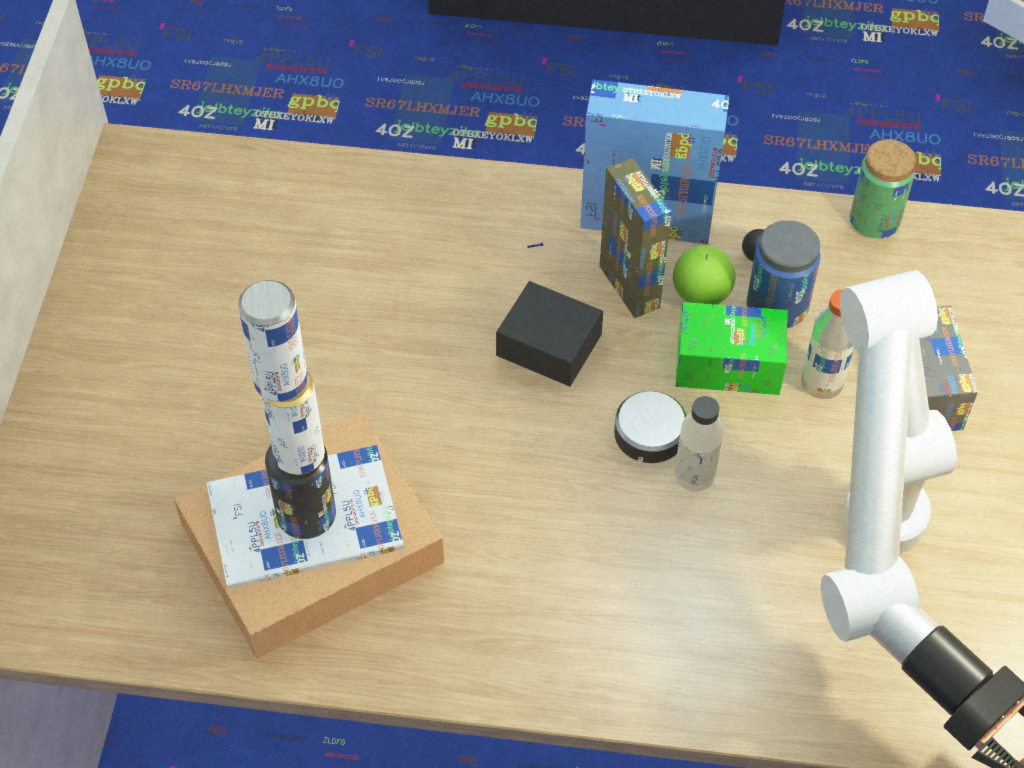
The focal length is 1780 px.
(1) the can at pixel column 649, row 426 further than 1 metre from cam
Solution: Yes.
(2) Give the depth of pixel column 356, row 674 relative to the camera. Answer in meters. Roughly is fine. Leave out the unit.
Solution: 1.9
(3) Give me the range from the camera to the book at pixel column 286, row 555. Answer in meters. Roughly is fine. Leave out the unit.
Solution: 1.9
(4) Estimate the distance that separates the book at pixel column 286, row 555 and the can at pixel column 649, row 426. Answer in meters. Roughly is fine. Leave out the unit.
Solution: 0.5
